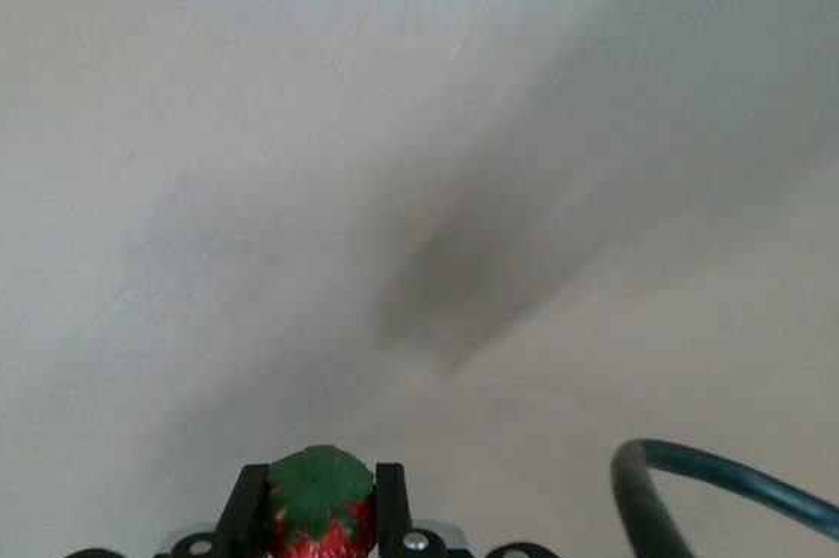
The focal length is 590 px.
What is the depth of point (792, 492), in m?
0.185
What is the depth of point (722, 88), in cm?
17.8
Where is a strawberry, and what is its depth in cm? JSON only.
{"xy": [320, 487], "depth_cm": 13.8}
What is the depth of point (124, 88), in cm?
19.2
